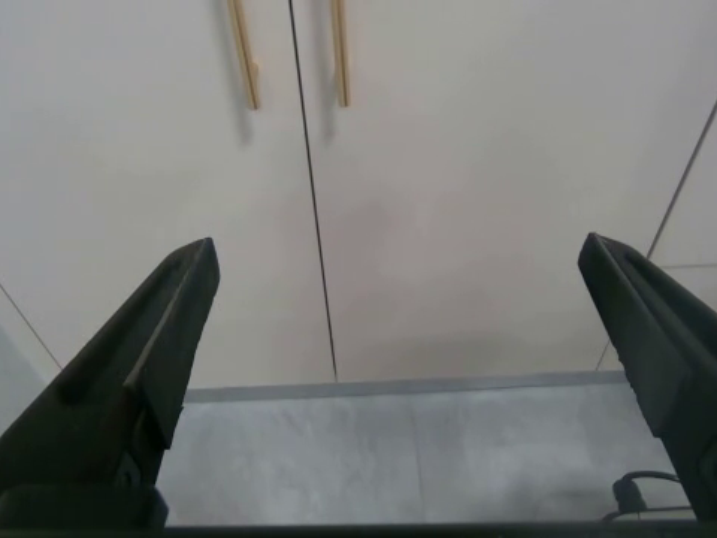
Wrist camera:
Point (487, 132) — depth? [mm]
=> roughly 471 millimeters
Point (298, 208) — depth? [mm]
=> roughly 524 millimeters
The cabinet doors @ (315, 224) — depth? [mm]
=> roughly 538 millimeters
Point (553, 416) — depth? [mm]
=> roughly 791 millimeters
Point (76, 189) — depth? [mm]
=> roughly 503 millimeters
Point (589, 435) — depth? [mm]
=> roughly 763 millimeters
